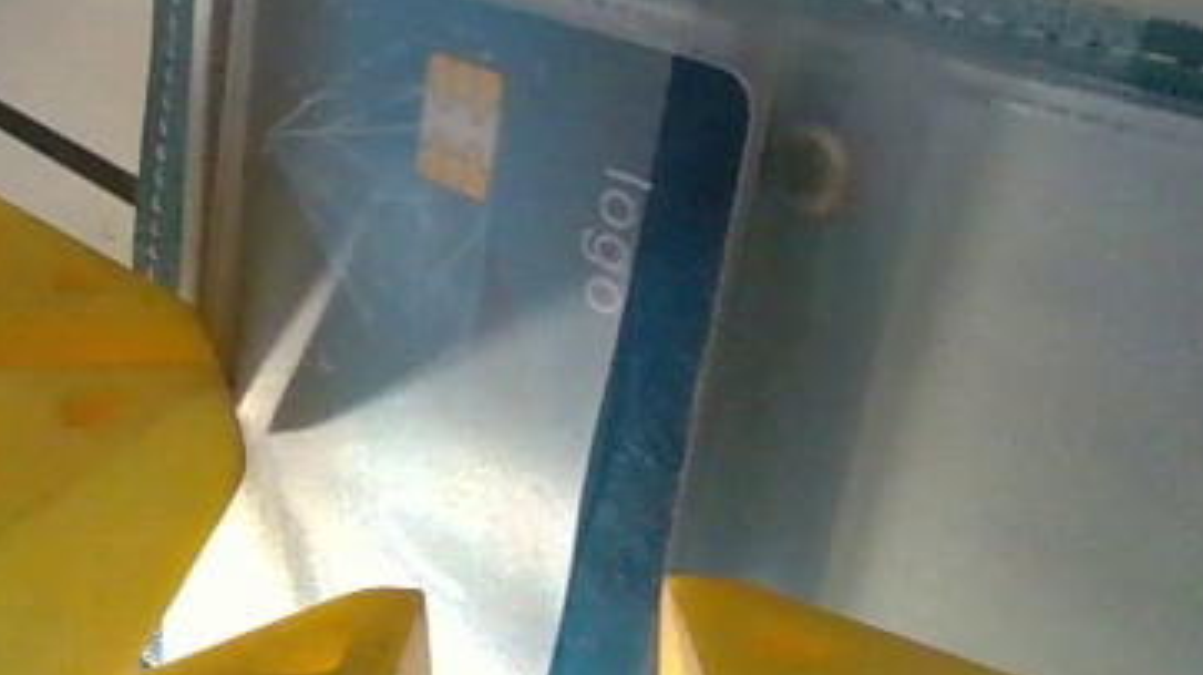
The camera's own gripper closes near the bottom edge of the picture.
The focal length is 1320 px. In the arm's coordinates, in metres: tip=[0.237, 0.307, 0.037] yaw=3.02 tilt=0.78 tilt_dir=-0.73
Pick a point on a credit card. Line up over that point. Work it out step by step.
Credit card: at (450, 320)
Going straight down, the gripper lands at: (658, 587)
Offset right in the image ≈ -0.021 m
Offset up in the image ≈ 0.020 m
Image right, in the arm's axes = (cos(yaw), sin(yaw)) = (cos(3.02), sin(3.02)) = (-0.993, 0.121)
Image up, in the arm's axes = (-sin(yaw), cos(yaw)) = (-0.121, -0.993)
Move = offset right × image right + offset up × image up = -0.021 × (-0.993, 0.121) + 0.020 × (-0.121, -0.993) = (0.018, -0.022) m
Goal = tip + move = (0.237, 0.307) + (0.018, -0.022) = (0.255, 0.285) m
Distance to move = √(0.018² + (-0.022)²) = 0.028 m
Lined up to begin with (within 0.02 m)? 0.028 ≥ 0.02, so no
